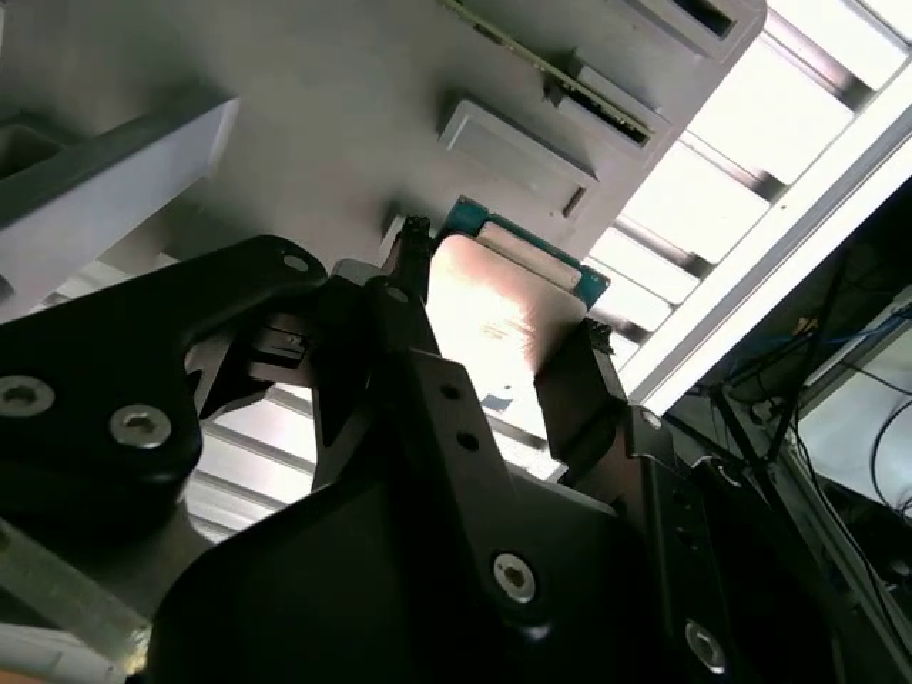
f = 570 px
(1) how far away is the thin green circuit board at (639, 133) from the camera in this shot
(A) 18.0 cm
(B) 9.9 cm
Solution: A
